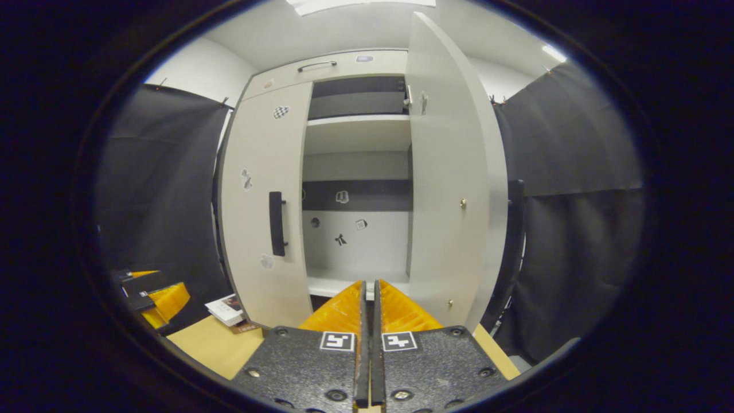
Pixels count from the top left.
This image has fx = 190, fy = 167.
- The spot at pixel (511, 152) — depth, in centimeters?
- about 80.0 cm
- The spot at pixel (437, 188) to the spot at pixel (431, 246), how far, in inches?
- about 3.3 in
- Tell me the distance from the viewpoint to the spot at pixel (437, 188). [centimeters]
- about 19.0 cm
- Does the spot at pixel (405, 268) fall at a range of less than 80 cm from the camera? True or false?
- true
